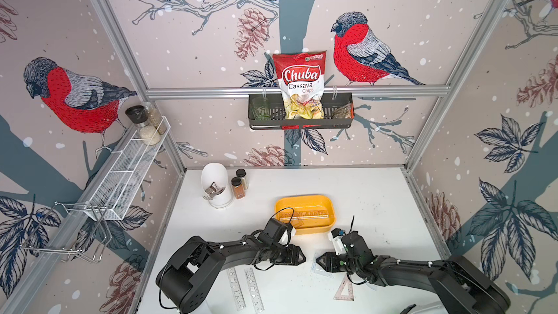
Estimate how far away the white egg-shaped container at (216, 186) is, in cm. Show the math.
Endpoints: (211, 163), (220, 208)
Physical size ≈ 20.4 cm
Size in pixels = √((220 − 211)² + (208 − 163)²) = 46 px
Focal length ≈ 240 px
Distance from the camera = focal length × physical size / size in pixels = 240 × 20.4 / 46 = 106.4 cm
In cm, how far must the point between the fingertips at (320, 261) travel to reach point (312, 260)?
3.2
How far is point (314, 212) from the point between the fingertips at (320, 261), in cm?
22.7
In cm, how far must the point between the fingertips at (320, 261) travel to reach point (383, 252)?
27.2
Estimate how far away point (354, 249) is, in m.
0.719
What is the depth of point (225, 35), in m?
0.810
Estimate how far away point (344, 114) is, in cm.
88.9
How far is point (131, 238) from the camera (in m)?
0.891
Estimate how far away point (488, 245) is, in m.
0.800
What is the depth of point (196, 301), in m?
0.469
